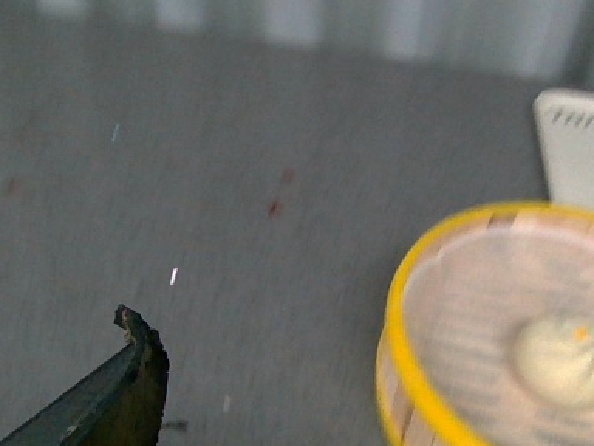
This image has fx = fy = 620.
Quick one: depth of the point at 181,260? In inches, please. 15.5
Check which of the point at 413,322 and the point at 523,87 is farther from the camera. point at 523,87
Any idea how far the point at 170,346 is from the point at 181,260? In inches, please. 2.5
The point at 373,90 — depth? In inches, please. 22.8
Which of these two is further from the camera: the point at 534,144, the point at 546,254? point at 534,144
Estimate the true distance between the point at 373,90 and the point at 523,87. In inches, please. 6.7
